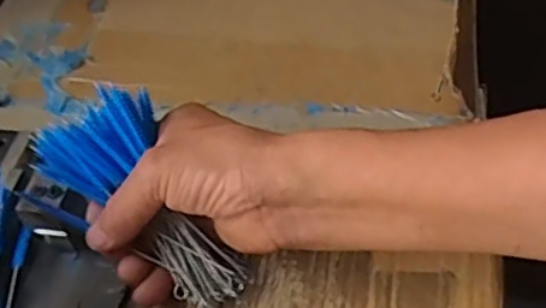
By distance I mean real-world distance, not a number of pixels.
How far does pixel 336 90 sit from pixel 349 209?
18.5cm

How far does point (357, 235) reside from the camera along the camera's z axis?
0.372 m

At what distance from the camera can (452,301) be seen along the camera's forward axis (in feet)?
1.356

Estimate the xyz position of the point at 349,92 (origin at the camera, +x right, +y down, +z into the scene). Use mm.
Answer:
(55, -45, 530)

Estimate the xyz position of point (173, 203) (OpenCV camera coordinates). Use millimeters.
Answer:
(-51, 26, 382)

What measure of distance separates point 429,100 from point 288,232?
0.192m

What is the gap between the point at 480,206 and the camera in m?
0.342

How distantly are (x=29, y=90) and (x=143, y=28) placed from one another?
0.107 m

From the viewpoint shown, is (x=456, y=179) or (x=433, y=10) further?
(x=433, y=10)

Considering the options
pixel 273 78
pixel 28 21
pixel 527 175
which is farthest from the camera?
pixel 28 21

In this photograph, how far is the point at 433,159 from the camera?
1.139 ft

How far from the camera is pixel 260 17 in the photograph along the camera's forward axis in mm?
598

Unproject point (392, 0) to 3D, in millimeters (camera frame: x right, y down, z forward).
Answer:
(99, -127, 603)

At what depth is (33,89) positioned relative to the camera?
57.1 cm

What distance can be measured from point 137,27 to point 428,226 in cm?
35.1

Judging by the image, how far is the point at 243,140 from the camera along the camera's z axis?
0.375 m

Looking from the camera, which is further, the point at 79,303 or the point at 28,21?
the point at 28,21

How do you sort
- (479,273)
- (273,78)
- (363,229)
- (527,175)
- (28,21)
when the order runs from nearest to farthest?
(527,175) → (363,229) → (479,273) → (273,78) → (28,21)

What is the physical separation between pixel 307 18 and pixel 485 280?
26.5 cm

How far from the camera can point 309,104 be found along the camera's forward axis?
528mm

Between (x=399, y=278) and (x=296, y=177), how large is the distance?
0.359 ft

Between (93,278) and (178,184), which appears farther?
(93,278)

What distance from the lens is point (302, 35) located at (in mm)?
573
